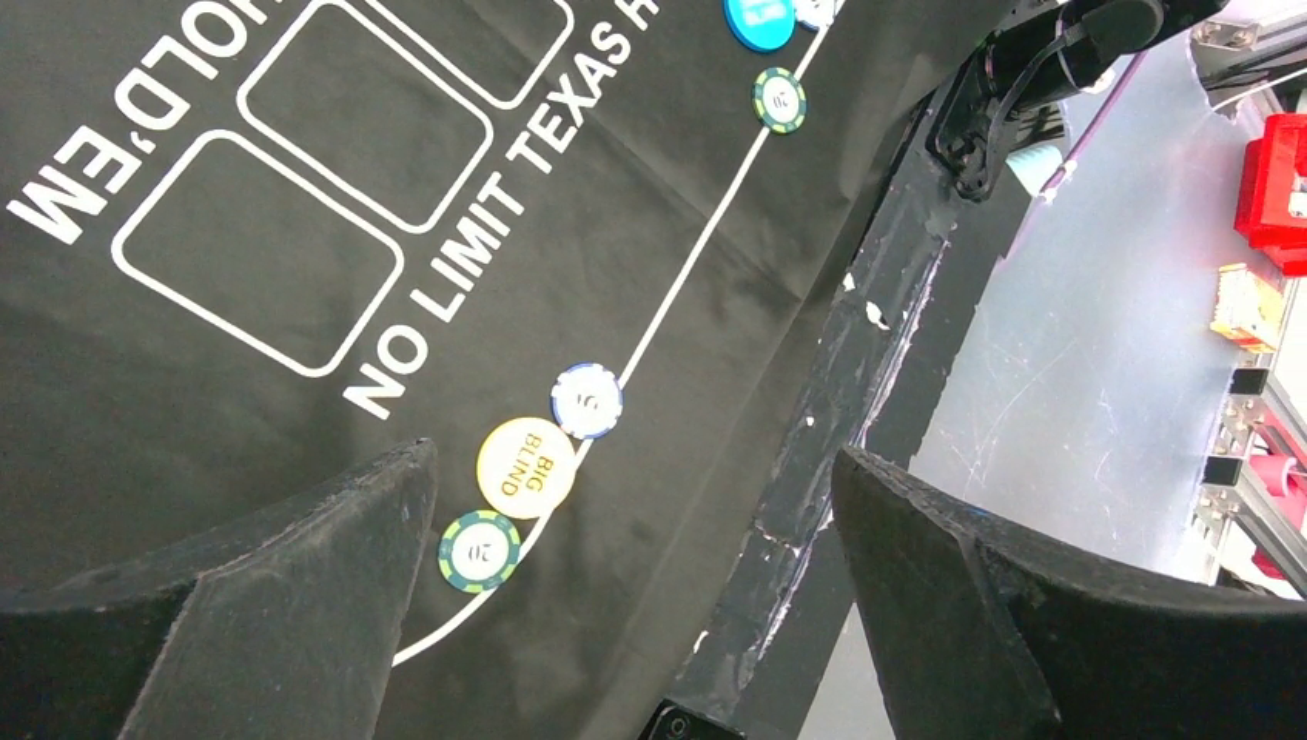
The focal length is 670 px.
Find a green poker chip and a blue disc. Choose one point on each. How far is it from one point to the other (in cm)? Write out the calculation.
Green poker chip: at (478, 554), depth: about 32.4 cm
Blue disc: at (769, 34), depth: about 40.3 cm
Difference in the image plane: about 33.4 cm
Depth difference = 40.3 - 32.4 = 7.9 cm
Distance = sqrt(difference in the image plane^2 + depth difference^2) = sqrt(33.4^2 + 7.9^2) = 34.3 cm
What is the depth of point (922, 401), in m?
0.473
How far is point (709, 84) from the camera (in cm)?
38.8
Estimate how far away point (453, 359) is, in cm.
32.0
